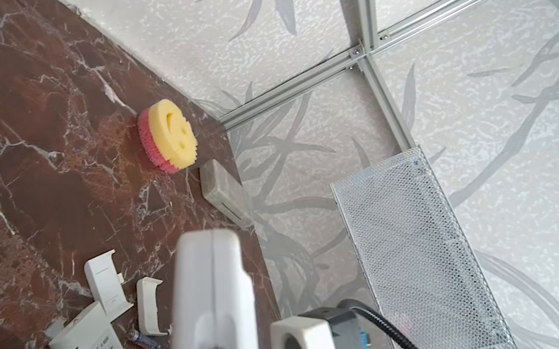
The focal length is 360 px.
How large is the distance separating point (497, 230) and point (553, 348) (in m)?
0.197

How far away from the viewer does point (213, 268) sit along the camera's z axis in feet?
0.241

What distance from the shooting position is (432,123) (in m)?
0.824

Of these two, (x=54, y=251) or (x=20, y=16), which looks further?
(x=20, y=16)

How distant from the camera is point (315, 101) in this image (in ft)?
2.957

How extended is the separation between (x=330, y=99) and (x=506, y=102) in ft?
1.137

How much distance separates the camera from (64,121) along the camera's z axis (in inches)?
13.90

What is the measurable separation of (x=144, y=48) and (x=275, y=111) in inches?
15.48

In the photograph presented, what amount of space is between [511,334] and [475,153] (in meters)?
0.315

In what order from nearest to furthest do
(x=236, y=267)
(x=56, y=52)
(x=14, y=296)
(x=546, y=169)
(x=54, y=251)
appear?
(x=236, y=267) < (x=14, y=296) < (x=54, y=251) < (x=56, y=52) < (x=546, y=169)

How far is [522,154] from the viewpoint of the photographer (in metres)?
0.771

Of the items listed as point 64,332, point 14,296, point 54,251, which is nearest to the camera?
point 14,296

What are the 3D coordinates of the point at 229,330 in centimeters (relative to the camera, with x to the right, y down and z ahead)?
(-1.0, 2.6, 6.5)

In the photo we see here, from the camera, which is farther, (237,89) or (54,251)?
(237,89)

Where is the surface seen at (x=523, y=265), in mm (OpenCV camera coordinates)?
(437, 156, 737)

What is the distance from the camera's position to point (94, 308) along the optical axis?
29.0 cm

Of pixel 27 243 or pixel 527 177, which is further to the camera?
pixel 527 177

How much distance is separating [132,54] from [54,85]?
10.20 inches

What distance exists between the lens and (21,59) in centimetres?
32.5

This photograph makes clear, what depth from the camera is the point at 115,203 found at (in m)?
0.388

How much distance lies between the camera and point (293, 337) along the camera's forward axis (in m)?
0.208

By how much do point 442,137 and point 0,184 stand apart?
79.0 centimetres

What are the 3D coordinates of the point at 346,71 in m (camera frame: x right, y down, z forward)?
(0.151, -0.231, 0.893)
